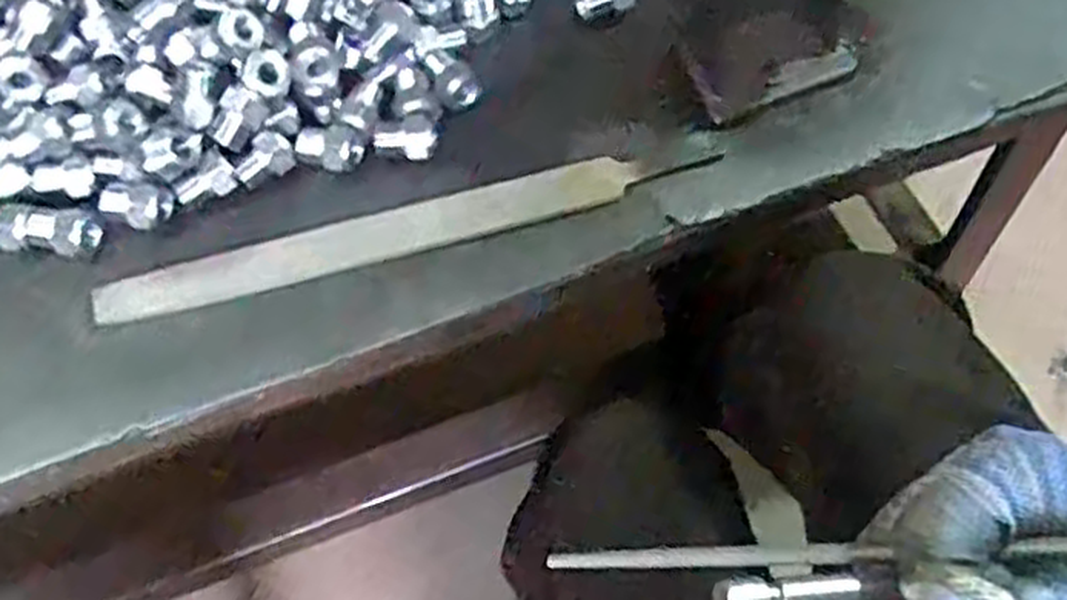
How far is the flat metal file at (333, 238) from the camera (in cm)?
44.9
